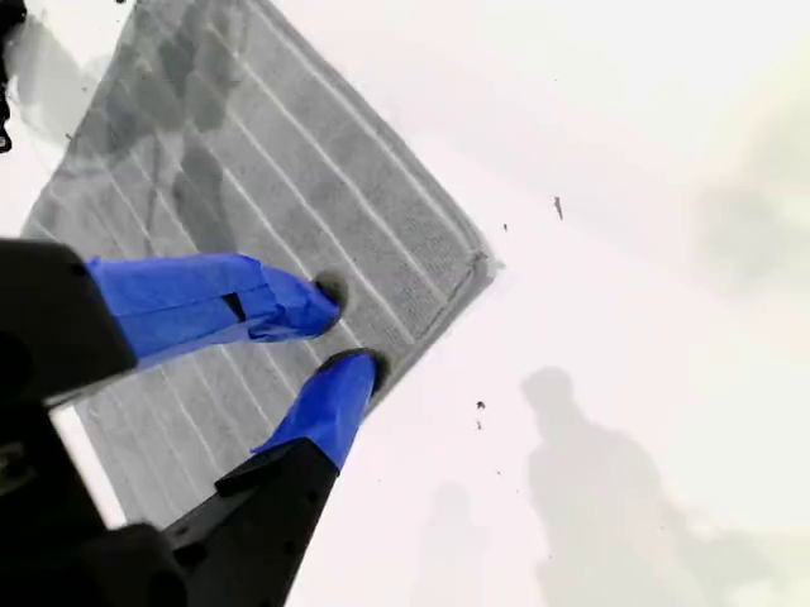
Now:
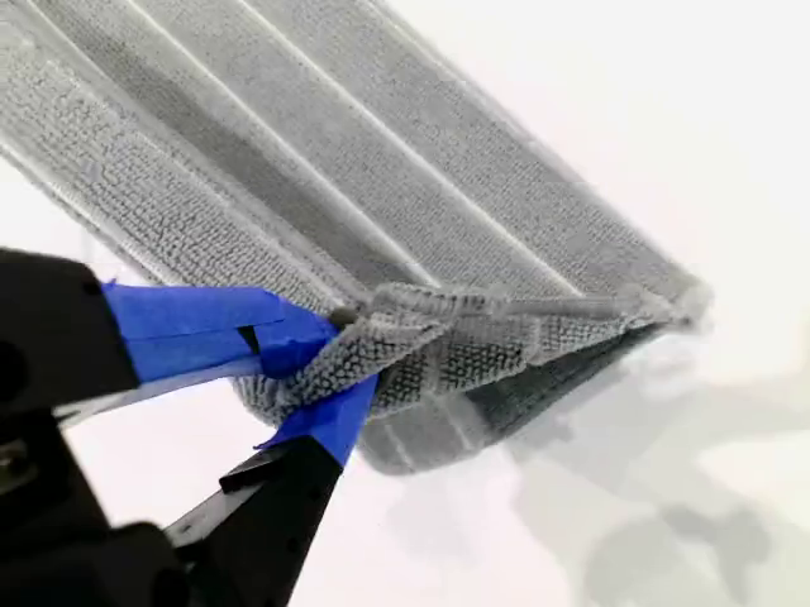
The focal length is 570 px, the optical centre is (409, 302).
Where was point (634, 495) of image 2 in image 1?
out of view
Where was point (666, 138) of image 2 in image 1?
[411, 386]
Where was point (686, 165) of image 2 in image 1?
[419, 405]
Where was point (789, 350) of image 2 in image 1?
[464, 542]
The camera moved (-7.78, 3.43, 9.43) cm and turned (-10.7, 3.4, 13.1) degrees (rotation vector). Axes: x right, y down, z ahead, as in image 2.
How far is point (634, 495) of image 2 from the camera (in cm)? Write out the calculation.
Match in image 1: out of view, so can't triangulate
Depth by eye ≈ 18.8 cm
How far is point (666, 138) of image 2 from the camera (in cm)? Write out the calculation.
Match in image 1: (411, 386)
Lens distortion: small
With the camera's turn undone = (411, 386) rotated by (10.7, -3.4, -13.1) degrees = (384, 281)
Parallax in x = 384 − 666 = -282 px
Pixels from centre = 384 − 409 = -25 px
Depth = (focal length × move right − pixels from centre × move ahead) ÷ parallax = (570 × (-7.78) − (-25) × 9.43) ÷ (-282) = (-4434.6 − (-235.75)) ÷ (-282) = -4198.85 ÷ (-282) = 14.9 cm
